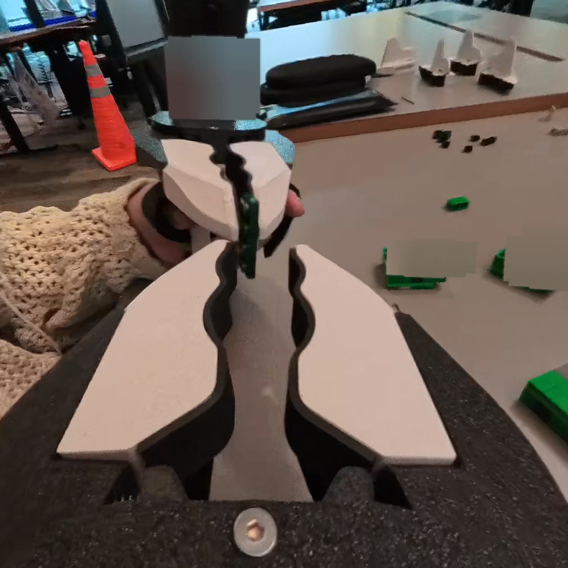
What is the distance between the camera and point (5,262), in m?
0.277 meters
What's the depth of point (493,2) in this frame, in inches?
145.9 inches
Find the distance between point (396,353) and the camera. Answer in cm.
8.5 centimeters
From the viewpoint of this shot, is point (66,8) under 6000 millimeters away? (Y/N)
Y
